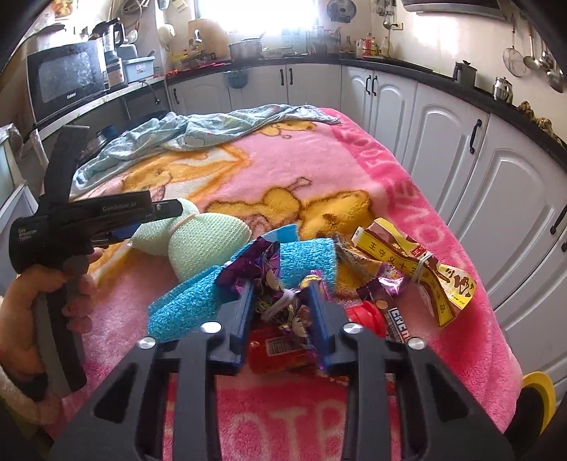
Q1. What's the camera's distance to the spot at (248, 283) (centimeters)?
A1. approximately 11.4 cm

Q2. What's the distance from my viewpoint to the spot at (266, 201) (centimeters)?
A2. approximately 26.3 cm

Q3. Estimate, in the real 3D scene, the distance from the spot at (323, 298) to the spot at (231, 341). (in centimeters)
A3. approximately 4.8 cm

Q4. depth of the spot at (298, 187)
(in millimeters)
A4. approximately 280 mm

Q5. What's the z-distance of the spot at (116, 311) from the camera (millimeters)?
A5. approximately 161 mm

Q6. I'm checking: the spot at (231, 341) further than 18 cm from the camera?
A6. no

